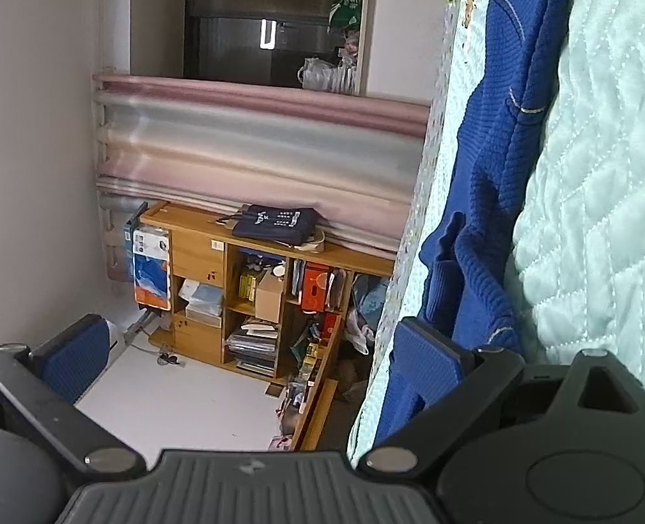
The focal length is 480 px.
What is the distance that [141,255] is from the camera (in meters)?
2.749

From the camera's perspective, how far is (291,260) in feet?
8.420

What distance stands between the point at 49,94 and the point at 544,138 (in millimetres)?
2729

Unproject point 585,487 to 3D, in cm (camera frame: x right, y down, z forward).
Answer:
(3.5, 3.0, 5.1)

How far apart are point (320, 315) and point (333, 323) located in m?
0.101

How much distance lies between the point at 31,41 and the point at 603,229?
8.697 feet

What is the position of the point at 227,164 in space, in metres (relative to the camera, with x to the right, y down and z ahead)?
(-0.539, -0.557, 2.660)

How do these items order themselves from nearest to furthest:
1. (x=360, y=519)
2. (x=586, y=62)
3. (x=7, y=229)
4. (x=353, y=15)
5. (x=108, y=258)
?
(x=360, y=519) < (x=586, y=62) < (x=7, y=229) < (x=353, y=15) < (x=108, y=258)

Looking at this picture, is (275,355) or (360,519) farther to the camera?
(275,355)

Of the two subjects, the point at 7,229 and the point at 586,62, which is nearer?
the point at 586,62

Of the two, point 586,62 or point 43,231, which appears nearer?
point 586,62

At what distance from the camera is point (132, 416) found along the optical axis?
100.95 inches

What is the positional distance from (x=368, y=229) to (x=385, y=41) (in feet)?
3.270

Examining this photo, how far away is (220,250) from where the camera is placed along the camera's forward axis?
102.47 inches

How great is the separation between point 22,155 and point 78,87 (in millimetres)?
608

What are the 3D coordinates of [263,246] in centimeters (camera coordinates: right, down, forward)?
(-31.6, -8.3, 253.1)

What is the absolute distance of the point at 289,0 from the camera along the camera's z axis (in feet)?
9.102

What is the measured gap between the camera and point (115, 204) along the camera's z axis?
9.866 feet

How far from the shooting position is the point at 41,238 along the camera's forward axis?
8.079 ft

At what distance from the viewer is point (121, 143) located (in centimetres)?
277.7

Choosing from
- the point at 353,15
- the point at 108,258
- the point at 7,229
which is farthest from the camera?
the point at 108,258

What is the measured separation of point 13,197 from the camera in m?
2.133

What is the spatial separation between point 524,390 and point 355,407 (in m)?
2.543
